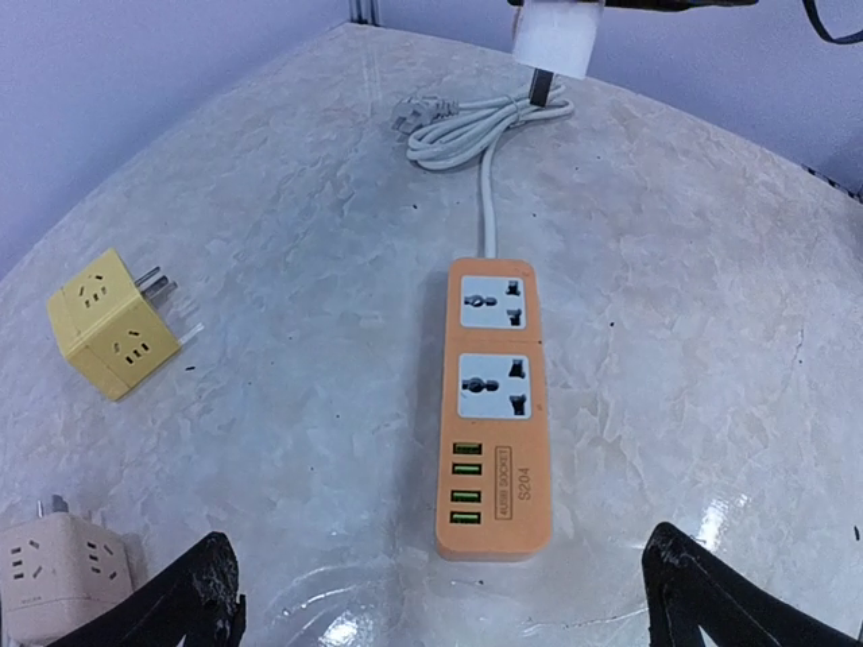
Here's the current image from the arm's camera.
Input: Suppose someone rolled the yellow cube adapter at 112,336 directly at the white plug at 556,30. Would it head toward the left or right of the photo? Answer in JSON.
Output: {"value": "right"}
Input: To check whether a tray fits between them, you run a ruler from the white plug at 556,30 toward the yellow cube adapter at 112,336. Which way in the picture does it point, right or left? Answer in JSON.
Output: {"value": "left"}
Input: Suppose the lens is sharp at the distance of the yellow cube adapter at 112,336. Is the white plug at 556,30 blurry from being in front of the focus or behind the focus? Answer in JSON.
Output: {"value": "in front of the focus"}
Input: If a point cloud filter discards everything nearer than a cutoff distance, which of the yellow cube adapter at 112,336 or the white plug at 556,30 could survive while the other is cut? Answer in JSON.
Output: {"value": "the yellow cube adapter"}
